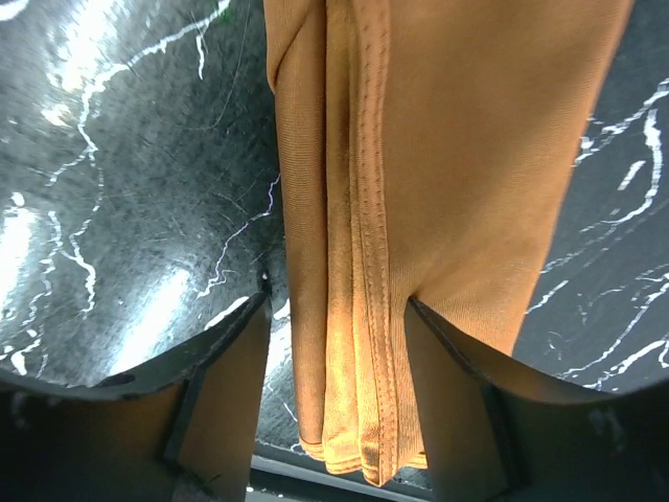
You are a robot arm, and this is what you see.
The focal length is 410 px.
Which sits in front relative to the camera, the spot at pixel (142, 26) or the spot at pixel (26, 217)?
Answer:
spot at pixel (142, 26)
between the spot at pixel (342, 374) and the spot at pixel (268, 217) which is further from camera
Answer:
spot at pixel (342, 374)
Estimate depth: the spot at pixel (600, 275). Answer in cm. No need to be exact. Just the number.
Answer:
17
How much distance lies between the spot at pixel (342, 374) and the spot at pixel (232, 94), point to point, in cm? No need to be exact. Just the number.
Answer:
11
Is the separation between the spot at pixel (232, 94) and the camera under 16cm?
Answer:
Yes
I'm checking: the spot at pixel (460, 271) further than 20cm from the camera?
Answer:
No
